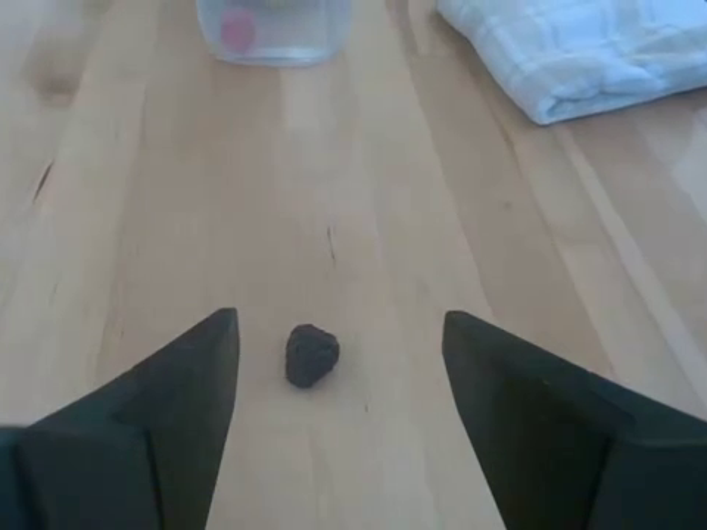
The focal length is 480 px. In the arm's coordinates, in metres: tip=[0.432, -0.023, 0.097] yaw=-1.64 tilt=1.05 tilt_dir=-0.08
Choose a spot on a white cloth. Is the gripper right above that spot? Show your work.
White cloth: at (584, 58)
Spot straight below the gripper: (314, 478)
Offset right in the picture ≈ 0.172 m
Offset up in the picture ≈ 0.237 m
Picture right, in the arm's axes = (cos(yaw), sin(yaw)) = (cos(-1.64), sin(-1.64)) = (-0.069, -0.998)
Picture up, in the arm's axes = (-sin(yaw), cos(yaw)) = (0.998, -0.069)
Move = offset right * picture right + offset up * picture up = 0.172 * (-0.069, -0.998) + 0.237 * (0.998, -0.069) = (0.225, -0.188) m
New position = tip + move = (0.432, -0.023) + (0.225, -0.188) = (0.657, -0.211) m
Distance to move = sqrt(0.225^2 + (-0.188)^2) = 0.293 m
Lined up (within 0.02 m)? 0.293 >= 0.02, so no
